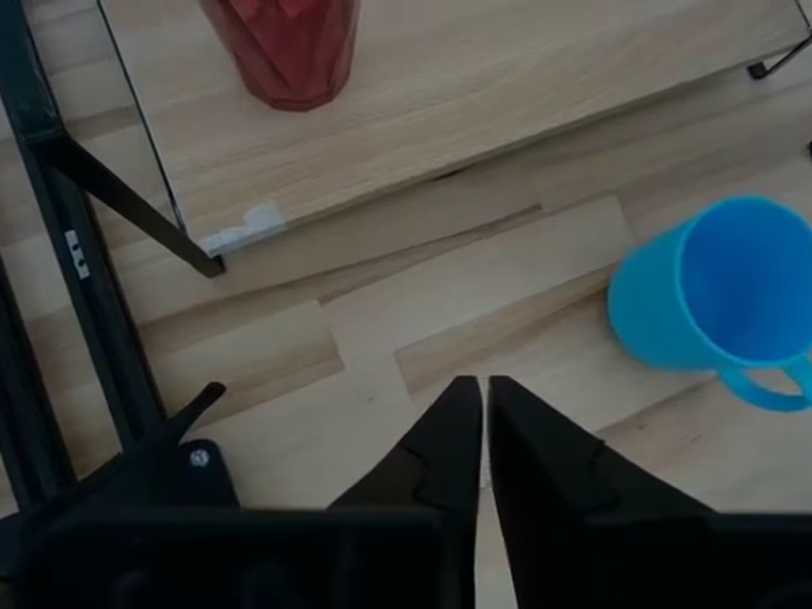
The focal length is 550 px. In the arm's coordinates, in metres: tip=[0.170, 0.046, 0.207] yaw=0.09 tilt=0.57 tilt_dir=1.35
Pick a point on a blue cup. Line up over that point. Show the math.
Blue cup: pixel (723, 288)
Where the gripper would land: (383, 413)
Offset right in the image ≈ 0.202 m
Offset up in the image ≈ 0.074 m
Image right, in the arm's axes = (cos(yaw), sin(yaw)) = (cos(0.09), sin(0.09)) = (0.996, 0.090)
Image up, in the arm's axes = (-sin(yaw), cos(yaw)) = (-0.090, 0.996)
Move = offset right × image right + offset up × image up = 0.202 × (0.996, 0.090) + 0.074 × (-0.090, 0.996) = (0.195, 0.092) m
Goal = tip + move = (0.170, 0.046) + (0.195, 0.092) = (0.365, 0.138) m
Distance to move = √(0.195² + 0.092²) = 0.216 m
Lined up already (within 0.02 m)? 0.216 ≥ 0.02, so no
